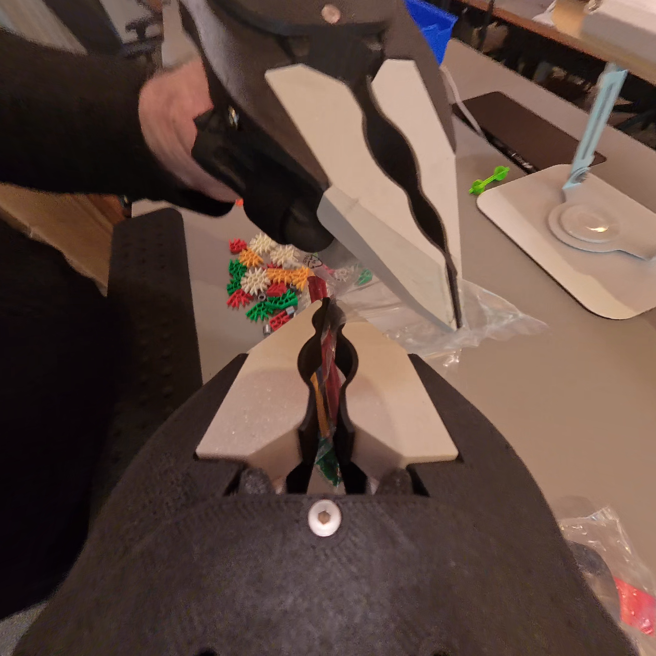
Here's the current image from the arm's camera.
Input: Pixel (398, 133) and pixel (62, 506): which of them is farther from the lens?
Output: pixel (62, 506)
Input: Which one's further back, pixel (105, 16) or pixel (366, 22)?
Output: pixel (105, 16)
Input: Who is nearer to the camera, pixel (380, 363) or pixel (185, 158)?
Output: pixel (380, 363)
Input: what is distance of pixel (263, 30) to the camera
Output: 86 millimeters
